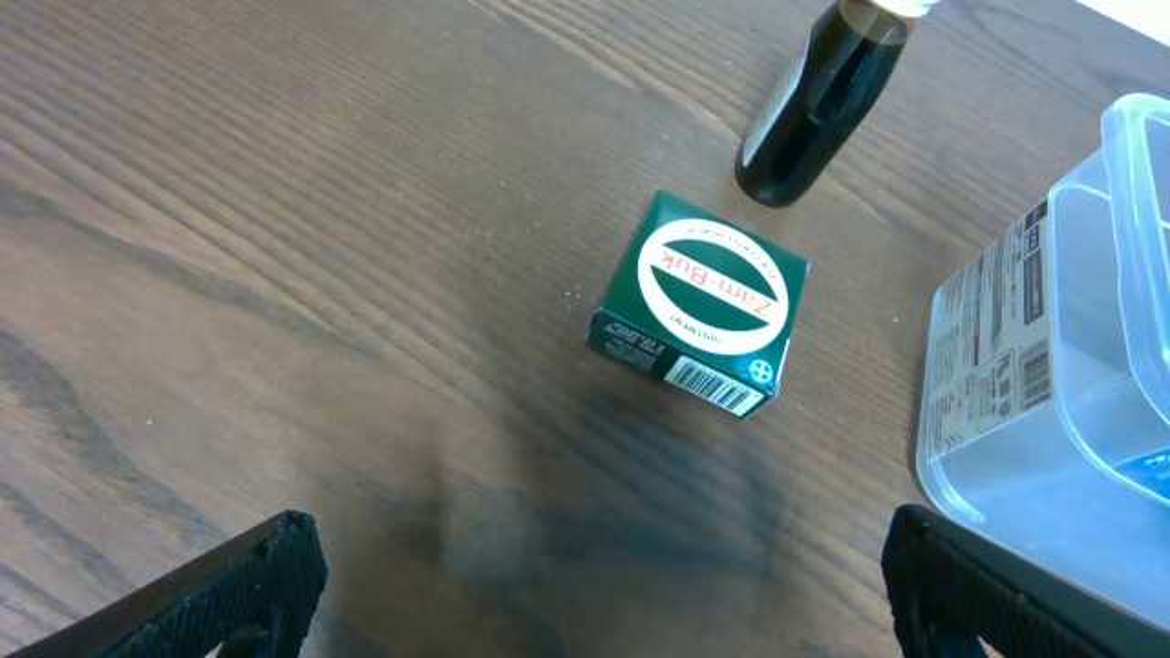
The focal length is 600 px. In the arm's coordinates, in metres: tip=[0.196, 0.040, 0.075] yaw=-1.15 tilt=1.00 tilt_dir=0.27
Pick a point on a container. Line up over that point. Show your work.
Container: pixel (1042, 465)
Where the gripper would land: (512, 598)
Gap right in the picture: about 0.139 m
Gap up in the picture: about 0.032 m
Picture right, in the arm's axes = (cos(yaw), sin(yaw)) = (cos(-1.15), sin(-1.15)) = (0.408, -0.913)
Picture up, in the arm's axes = (-sin(yaw), cos(yaw)) = (0.913, 0.408)
Move = gap right * picture right + gap up * picture up = 0.139 * (0.408, -0.913) + 0.032 * (0.913, 0.408) = (0.086, -0.114) m
Target = tip + move = (0.196, 0.040) + (0.086, -0.114) = (0.282, -0.074) m
Distance to move = sqrt(0.086^2 + (-0.114)^2) = 0.143 m
Lined up already (within 0.02 m)? 0.143 >= 0.02, so no
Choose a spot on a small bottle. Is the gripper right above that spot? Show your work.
Small bottle: pixel (830, 84)
Where the gripper would land: (512, 598)
Gap right in the picture: about 0.096 m
Gap up in the picture: about 0.167 m
Picture right, in the arm's axes = (cos(yaw), sin(yaw)) = (cos(-1.15), sin(-1.15)) = (0.408, -0.913)
Picture up, in the arm's axes = (-sin(yaw), cos(yaw)) = (0.913, 0.408)
Move = gap right * picture right + gap up * picture up = 0.096 * (0.408, -0.913) + 0.167 * (0.913, 0.408) = (0.192, -0.020) m
Target = tip + move = (0.196, 0.040) + (0.192, -0.020) = (0.388, 0.020) m
Distance to move = sqrt(0.192^2 + (-0.020)^2) = 0.193 m
Lined up (within 0.02 m)? 0.193 >= 0.02, so no
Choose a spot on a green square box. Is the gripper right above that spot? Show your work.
Green square box: pixel (697, 313)
Where the gripper would land: (512, 598)
Gap right in the picture: about 0.053 m
Gap up in the picture: about 0.087 m
Picture right, in the arm's axes = (cos(yaw), sin(yaw)) = (cos(-1.15), sin(-1.15)) = (0.408, -0.913)
Picture up, in the arm's axes = (-sin(yaw), cos(yaw)) = (0.913, 0.408)
Move = gap right * picture right + gap up * picture up = 0.053 * (0.408, -0.913) + 0.087 * (0.913, 0.408) = (0.101, -0.013) m
Target = tip + move = (0.196, 0.040) + (0.101, -0.013) = (0.297, 0.027) m
Distance to move = sqrt(0.101^2 + (-0.013)^2) = 0.102 m
Lined up (within 0.02 m)? 0.102 >= 0.02, so no
